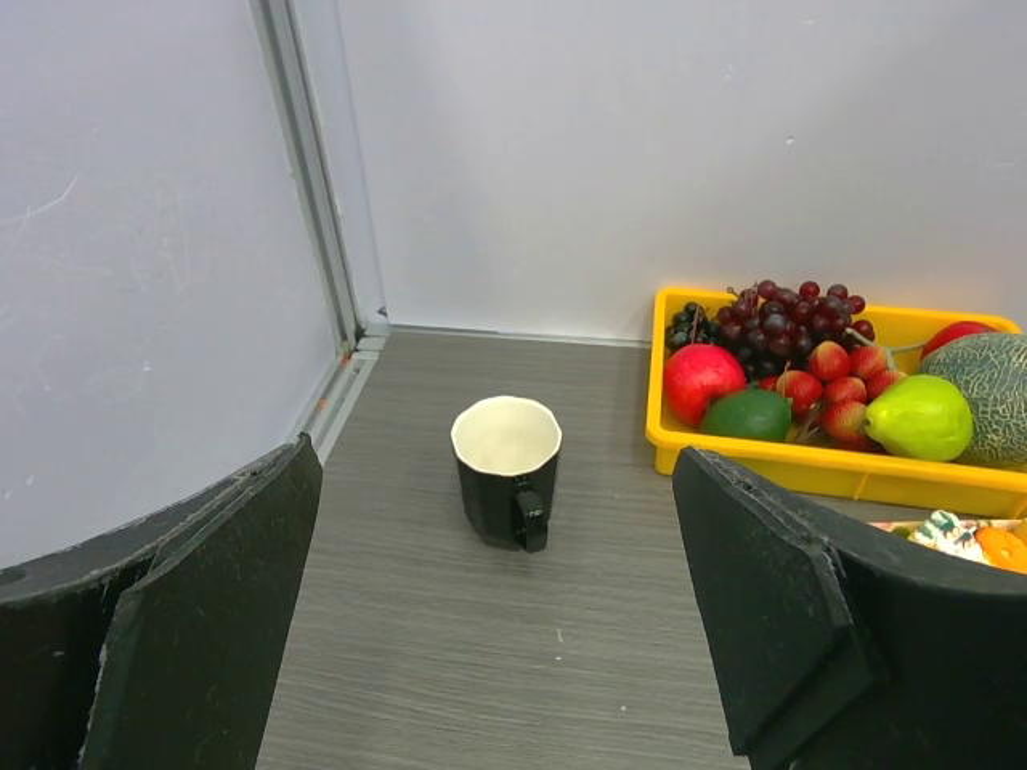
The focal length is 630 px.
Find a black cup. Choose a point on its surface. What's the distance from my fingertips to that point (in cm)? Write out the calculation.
Where the fingertips would meet: at (500, 465), depth ≈ 14.9 cm
Black cup: at (507, 437), depth ≈ 51.0 cm
Forward = object depth - fingertip depth = 51.0 - 14.9 = 36.1 cm
Right of the fingertips ≈ -0.3 cm
Down from the fingertips ≈ 2.1 cm
Straight-line distance = sqrt(forward^2 + right^2 + down^2) = sqrt(36.1^2 + (-0.3)^2 + 2.1^2) = 36.2 cm
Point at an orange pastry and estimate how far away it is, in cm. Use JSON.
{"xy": [1003, 549], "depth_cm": 48.8}
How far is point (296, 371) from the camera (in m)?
0.689
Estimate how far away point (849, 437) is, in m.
0.543
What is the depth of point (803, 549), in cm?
8.8
